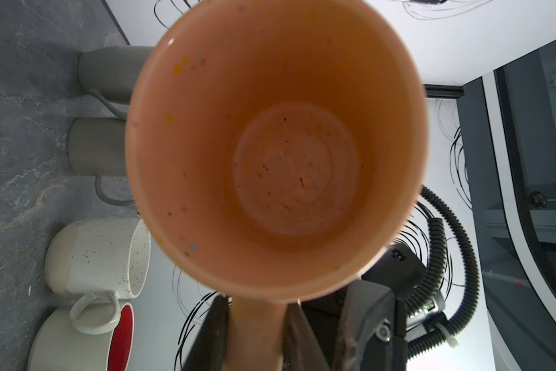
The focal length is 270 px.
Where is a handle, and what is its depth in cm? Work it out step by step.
Location: (90, 330)
Edges: (69, 315), (120, 311)
Apparent size = sqrt((120 - 69)^2 + (315 - 311)^2) = 51 px
Actual size ≈ 5.2 cm
Depth = focal length * actual size / apparent size = 270 * 5.2 / 51 = 27.5 cm
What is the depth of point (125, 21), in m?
0.537
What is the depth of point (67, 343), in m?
0.280
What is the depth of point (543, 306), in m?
1.506
